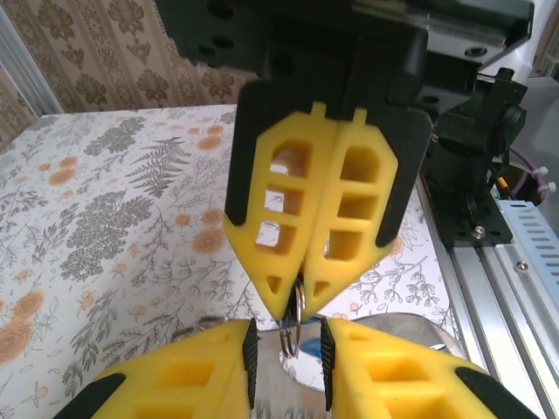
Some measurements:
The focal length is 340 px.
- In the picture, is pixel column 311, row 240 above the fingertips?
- yes
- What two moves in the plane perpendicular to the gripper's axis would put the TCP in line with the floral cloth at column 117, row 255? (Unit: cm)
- left by 20.0 cm, down by 15.3 cm
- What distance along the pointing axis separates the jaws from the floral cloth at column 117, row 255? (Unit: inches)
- about 10.6 in
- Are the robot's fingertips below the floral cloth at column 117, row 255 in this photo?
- yes
